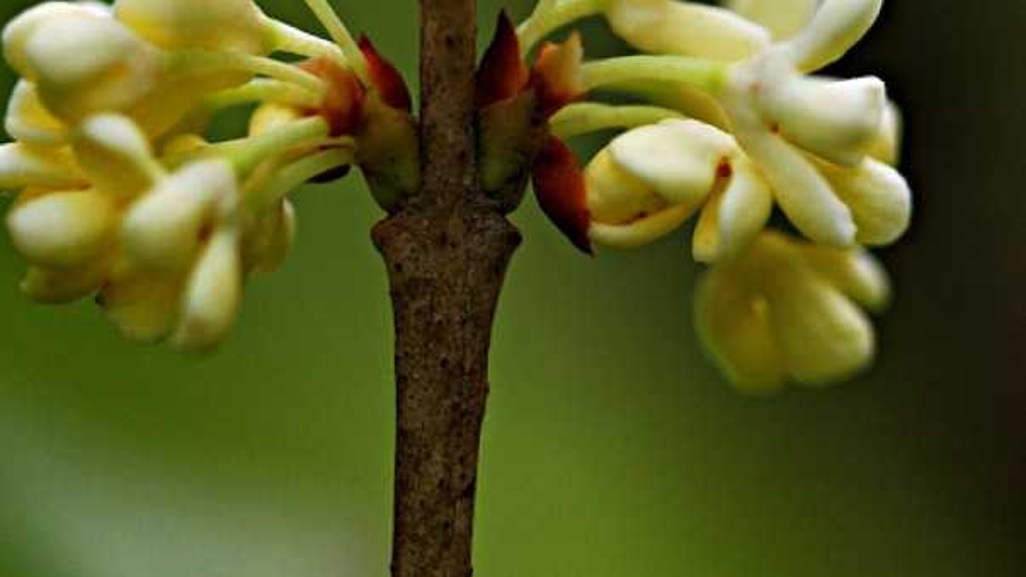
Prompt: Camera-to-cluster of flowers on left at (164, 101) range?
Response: around 7.6 centimeters

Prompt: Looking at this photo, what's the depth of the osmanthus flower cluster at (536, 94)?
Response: around 7.4 centimeters

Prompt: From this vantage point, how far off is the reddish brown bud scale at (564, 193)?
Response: around 7.5 centimeters

